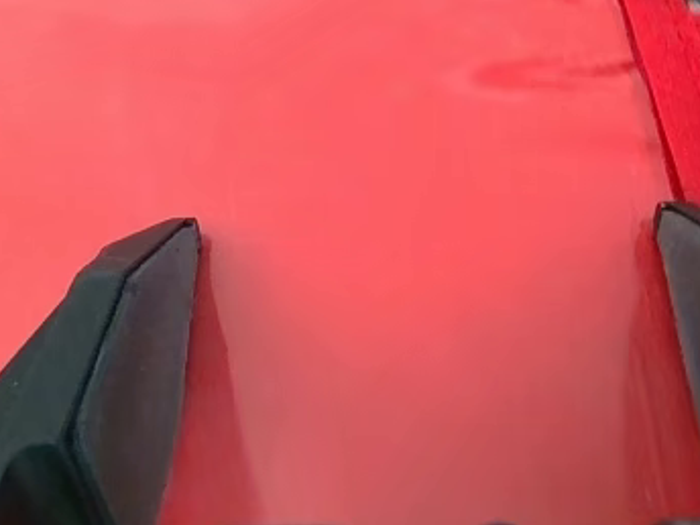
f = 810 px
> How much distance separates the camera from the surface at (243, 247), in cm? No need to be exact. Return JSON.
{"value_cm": 13}
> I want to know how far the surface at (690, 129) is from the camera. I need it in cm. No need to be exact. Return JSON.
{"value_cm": 13}
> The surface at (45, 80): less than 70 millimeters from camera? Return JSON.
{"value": false}
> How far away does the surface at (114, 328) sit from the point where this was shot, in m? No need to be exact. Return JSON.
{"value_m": 0.09}
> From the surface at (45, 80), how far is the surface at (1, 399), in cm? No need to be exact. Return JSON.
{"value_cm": 8}
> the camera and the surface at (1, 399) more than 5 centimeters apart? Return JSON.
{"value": true}
